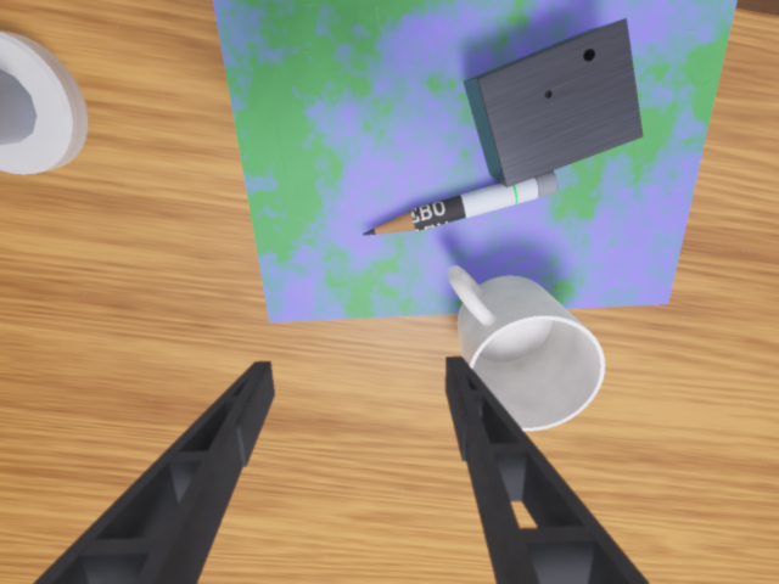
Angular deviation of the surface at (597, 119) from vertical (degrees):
90
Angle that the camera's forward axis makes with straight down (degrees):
24
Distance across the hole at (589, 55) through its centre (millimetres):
7
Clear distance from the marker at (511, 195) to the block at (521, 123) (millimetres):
7
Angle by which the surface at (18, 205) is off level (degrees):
0
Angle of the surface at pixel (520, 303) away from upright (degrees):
4
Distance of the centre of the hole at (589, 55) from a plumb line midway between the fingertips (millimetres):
171
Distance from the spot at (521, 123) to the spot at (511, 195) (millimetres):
62
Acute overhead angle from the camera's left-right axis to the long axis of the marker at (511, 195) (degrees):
16
